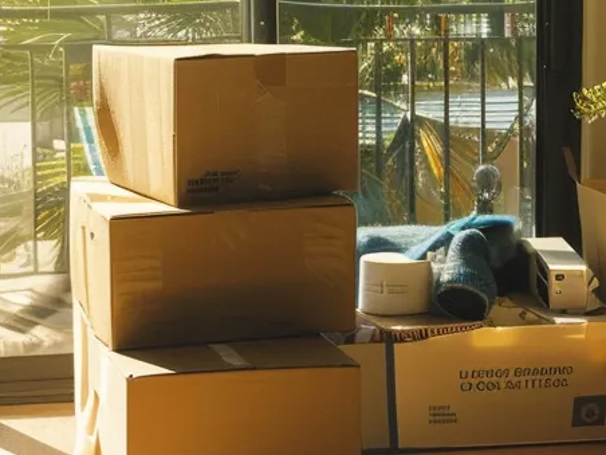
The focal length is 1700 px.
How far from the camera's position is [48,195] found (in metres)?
4.00

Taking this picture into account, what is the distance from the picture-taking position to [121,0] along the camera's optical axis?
3.96 m

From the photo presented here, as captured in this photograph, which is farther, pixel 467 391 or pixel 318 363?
pixel 467 391

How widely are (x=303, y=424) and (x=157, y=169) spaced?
1.77ft

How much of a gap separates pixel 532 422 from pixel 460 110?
0.95 m

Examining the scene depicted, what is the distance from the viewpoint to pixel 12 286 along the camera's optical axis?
400cm

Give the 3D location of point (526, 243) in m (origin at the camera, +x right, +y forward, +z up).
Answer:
(0.50, 3.81, -0.04)

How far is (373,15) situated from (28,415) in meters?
1.24

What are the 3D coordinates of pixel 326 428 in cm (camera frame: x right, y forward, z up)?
(4, 285, -33)

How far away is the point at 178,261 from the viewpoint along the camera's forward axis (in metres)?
2.95

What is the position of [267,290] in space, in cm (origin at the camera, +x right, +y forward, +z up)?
(-6, 301, -11)

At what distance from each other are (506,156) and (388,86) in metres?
0.35

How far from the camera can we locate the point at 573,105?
162 inches

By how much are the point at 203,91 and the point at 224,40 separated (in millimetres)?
1161

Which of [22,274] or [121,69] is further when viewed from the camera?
[22,274]

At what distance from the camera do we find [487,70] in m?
4.16

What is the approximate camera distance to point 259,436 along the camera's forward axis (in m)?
2.82

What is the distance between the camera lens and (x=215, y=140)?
9.69 feet

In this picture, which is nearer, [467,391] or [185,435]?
[185,435]

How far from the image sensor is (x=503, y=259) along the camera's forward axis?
376 centimetres

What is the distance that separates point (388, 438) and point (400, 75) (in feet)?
3.36
